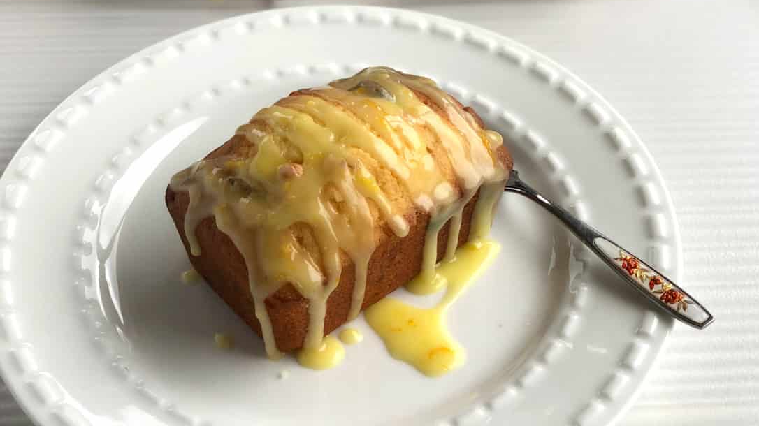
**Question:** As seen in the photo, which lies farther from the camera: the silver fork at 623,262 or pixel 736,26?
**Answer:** pixel 736,26

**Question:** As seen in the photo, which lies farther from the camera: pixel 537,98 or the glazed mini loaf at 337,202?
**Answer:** pixel 537,98

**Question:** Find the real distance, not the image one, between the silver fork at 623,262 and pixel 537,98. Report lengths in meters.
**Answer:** 0.072

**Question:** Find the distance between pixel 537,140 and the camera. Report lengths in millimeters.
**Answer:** 486

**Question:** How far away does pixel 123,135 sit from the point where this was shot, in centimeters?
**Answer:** 47.6

